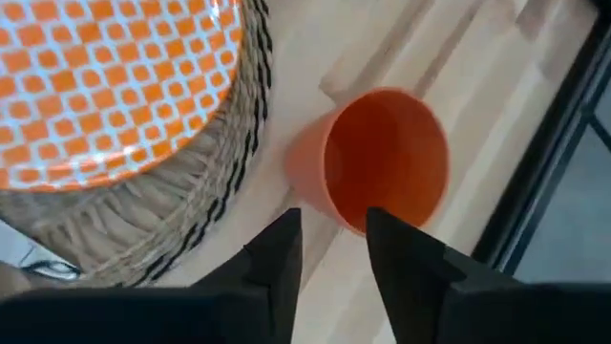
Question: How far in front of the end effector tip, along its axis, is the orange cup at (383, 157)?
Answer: approx. 12.1 cm

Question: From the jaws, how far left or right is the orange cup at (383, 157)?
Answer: right by 4.7 cm

